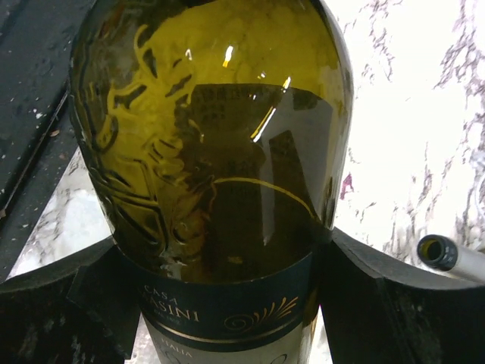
distance from fingertips to the bottle at (211,106)? A rough figure will do.
approx 9 cm
